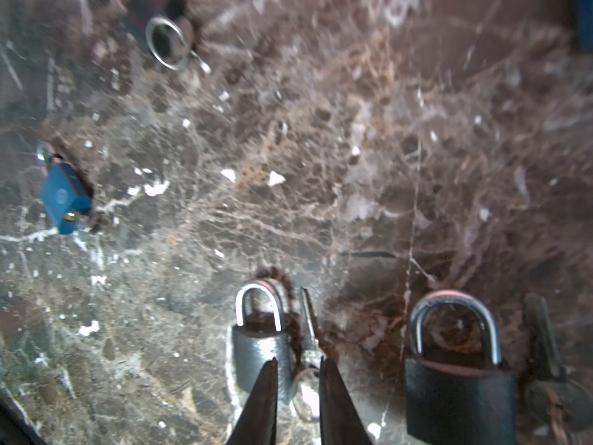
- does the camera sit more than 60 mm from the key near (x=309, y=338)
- yes
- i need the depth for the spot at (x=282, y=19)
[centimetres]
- roughly 11.4 cm
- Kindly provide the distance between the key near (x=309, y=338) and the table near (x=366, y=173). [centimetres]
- roughly 7.4 cm
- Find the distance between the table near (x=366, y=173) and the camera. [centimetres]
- roughly 10.1 cm
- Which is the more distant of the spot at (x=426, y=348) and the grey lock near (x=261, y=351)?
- the grey lock near (x=261, y=351)
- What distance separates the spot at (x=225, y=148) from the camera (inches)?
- roughly 5.1 in
